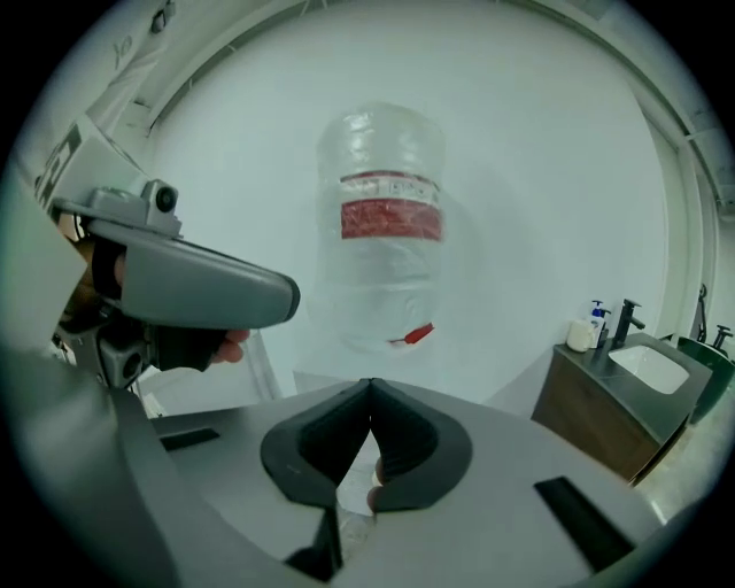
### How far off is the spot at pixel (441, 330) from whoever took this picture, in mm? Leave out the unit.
478

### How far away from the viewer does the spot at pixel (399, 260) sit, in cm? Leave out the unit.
25.7

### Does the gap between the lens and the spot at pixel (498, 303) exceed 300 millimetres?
yes

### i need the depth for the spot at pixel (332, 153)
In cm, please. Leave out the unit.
25.3

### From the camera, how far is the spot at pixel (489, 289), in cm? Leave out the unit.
43.1

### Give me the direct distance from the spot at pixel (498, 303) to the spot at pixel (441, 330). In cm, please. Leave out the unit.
18.8

